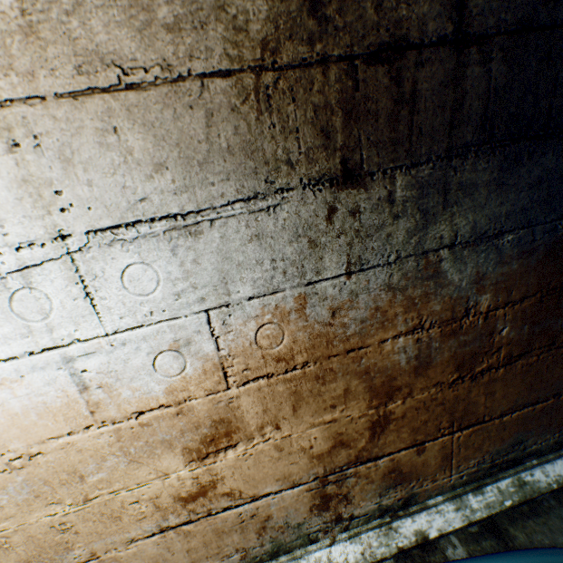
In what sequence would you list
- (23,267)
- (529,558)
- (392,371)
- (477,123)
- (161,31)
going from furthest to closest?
1. (529,558)
2. (392,371)
3. (477,123)
4. (23,267)
5. (161,31)

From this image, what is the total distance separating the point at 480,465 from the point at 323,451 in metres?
0.99

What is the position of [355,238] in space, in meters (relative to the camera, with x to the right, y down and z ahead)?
(0.27, -0.15, 1.04)

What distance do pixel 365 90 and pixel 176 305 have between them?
0.91m

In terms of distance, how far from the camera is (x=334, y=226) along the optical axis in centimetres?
101

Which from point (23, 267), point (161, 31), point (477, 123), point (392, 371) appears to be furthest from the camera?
point (392, 371)

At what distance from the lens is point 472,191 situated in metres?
1.09

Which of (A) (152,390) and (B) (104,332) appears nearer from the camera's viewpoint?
(B) (104,332)

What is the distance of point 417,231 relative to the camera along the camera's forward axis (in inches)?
42.8

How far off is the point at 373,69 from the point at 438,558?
223cm

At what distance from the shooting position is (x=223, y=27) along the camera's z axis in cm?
75

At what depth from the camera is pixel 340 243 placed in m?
1.04

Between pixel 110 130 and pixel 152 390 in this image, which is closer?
pixel 110 130

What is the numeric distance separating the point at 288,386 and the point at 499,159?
117 cm

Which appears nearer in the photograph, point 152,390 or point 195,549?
point 152,390

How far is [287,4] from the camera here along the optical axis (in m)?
0.76

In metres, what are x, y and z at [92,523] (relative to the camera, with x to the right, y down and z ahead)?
(-0.78, 0.99, 1.18)

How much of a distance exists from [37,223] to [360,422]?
55.9 inches

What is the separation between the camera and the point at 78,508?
3.75 feet

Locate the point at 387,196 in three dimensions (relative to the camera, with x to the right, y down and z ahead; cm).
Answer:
(37, -30, 102)

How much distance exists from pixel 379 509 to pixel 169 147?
76.6 inches

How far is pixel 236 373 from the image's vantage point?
1.11 meters

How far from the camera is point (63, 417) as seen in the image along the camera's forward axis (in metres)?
1.02
